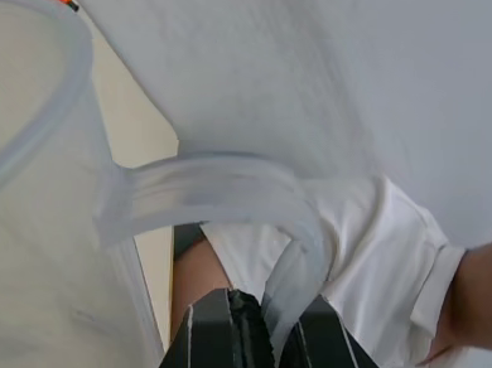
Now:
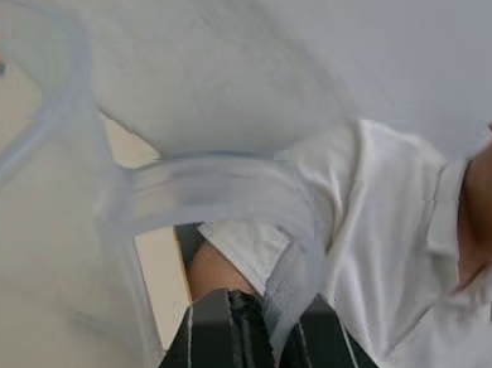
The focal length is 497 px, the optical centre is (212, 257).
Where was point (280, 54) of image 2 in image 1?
[324, 87]
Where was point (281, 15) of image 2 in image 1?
[338, 51]
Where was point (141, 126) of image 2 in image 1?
[172, 109]
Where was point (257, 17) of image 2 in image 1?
[316, 44]
